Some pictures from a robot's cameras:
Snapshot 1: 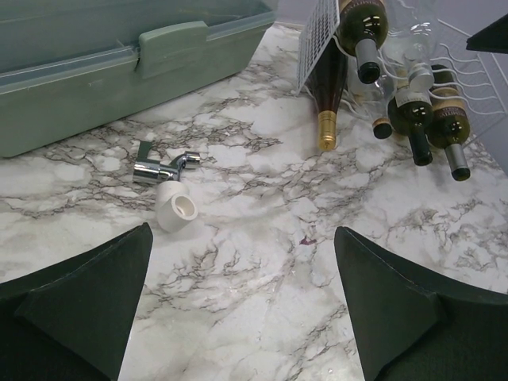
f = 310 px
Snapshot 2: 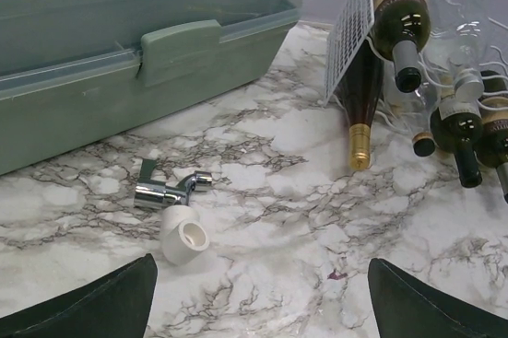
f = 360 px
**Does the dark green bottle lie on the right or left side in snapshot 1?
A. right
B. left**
A.

